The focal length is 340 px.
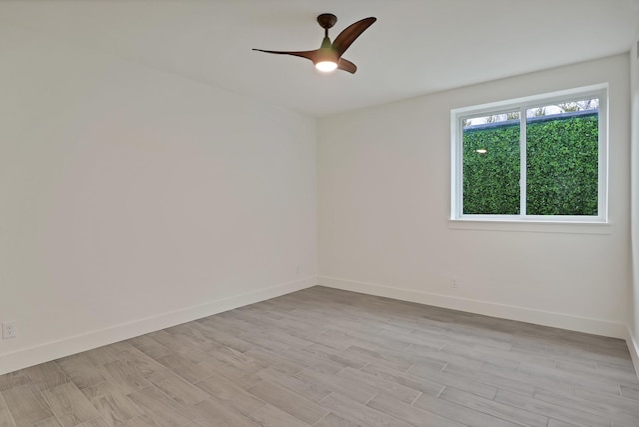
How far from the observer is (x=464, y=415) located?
1924 millimetres

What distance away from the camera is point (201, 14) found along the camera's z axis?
7.70 ft

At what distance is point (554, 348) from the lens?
111 inches

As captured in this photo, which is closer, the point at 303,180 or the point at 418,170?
the point at 418,170

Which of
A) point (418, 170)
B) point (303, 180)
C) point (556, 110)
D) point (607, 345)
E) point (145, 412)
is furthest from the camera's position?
point (303, 180)

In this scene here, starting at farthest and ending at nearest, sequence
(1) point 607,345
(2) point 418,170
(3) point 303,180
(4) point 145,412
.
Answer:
(3) point 303,180 > (2) point 418,170 > (1) point 607,345 > (4) point 145,412

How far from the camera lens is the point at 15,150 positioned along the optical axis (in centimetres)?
248

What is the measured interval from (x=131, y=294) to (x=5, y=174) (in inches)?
52.0

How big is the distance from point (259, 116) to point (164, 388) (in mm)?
3107

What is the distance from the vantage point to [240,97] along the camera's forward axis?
4.01 m

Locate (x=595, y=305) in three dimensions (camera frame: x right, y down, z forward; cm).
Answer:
(251, 83, 311)

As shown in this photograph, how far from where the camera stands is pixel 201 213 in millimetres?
3660

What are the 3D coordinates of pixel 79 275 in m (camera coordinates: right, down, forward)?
(-1.95, 0.50, 2.79)

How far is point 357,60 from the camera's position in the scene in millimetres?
3078

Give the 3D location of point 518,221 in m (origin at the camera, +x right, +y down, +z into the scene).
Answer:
(2.05, 0.08, 3.52)

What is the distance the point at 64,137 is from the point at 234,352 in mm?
2178

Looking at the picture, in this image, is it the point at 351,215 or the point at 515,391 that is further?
the point at 351,215

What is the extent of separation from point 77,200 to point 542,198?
4324mm

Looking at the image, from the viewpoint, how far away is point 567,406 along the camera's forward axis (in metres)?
2.00

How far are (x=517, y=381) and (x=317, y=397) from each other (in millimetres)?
1357

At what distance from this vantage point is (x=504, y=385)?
225cm

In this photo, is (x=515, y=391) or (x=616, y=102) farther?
(x=616, y=102)

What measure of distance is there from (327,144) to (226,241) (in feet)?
6.96
